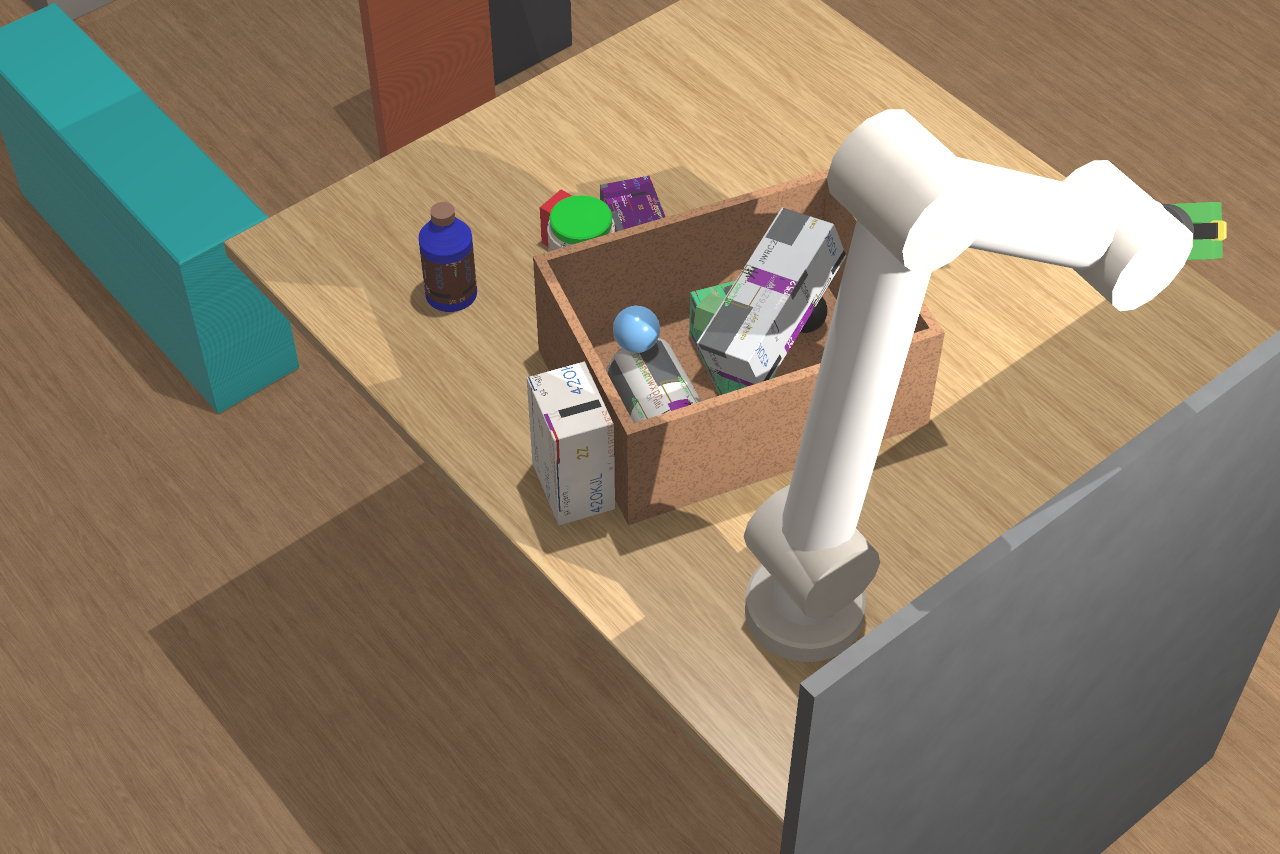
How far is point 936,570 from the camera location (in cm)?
228.3

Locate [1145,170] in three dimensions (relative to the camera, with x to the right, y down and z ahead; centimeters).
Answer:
(103.5, -52.5, 402.1)

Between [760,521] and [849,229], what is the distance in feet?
1.570

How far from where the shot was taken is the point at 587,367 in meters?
2.269

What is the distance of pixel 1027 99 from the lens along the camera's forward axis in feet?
13.644

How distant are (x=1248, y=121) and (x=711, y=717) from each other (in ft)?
8.154

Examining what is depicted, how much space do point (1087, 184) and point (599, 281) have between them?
0.713 m

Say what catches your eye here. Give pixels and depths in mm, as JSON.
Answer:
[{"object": "bottle", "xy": [447, 260], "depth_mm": 2468}]

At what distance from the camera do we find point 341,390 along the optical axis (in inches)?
143.59

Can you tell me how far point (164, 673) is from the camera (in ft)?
10.688

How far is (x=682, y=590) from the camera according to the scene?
2266mm

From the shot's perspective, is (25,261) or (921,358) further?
(25,261)

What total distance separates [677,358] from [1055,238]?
73.4 cm

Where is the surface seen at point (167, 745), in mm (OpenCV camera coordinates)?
(-763, 514, 3172)

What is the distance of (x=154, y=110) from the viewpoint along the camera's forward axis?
11.615 feet

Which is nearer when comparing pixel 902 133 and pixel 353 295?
pixel 902 133

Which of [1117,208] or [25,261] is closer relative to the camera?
[1117,208]

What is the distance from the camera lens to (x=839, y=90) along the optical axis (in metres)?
2.814
